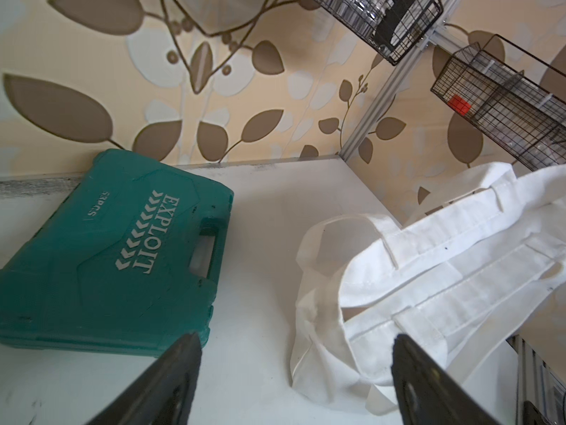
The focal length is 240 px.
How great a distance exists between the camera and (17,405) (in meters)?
0.213

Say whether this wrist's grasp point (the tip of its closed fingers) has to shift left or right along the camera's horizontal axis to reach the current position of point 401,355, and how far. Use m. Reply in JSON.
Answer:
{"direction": "right", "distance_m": 0.037}

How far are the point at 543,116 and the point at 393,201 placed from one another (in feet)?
1.325

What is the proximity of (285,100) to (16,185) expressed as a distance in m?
0.457

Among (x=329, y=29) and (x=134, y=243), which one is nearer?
(x=134, y=243)

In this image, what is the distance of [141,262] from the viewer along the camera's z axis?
274 millimetres

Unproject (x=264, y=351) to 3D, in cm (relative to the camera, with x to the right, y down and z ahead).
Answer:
(-2.3, 17.3, 31.7)

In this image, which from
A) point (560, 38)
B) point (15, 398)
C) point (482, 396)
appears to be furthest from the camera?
point (560, 38)

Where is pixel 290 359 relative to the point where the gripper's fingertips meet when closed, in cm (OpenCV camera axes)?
(0.6, 13.8, 22.8)

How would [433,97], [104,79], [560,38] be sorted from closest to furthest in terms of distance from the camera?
1. [104,79]
2. [560,38]
3. [433,97]

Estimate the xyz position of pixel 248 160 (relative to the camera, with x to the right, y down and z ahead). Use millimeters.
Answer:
(-85, -122, 600)

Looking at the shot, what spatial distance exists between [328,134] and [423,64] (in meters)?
0.324

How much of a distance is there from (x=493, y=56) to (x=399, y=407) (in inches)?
30.29

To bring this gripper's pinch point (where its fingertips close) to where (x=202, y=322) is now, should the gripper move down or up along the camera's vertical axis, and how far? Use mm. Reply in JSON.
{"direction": "down", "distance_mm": 60}

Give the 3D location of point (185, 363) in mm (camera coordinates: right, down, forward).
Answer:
(-34, 50, 85)

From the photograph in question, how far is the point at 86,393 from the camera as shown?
0.762 feet

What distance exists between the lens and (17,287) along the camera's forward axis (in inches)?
8.55

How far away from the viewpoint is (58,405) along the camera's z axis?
8.71 inches

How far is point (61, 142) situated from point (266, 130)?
0.361 m

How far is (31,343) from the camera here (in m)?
0.217

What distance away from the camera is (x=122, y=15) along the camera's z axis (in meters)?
0.299

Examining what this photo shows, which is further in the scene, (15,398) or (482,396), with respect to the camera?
(482,396)

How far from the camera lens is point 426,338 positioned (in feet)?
0.732

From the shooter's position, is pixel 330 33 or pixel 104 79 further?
pixel 330 33

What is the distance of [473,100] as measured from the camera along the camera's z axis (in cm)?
53.5

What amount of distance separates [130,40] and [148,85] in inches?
2.19

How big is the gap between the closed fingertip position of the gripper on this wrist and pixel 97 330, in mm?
219
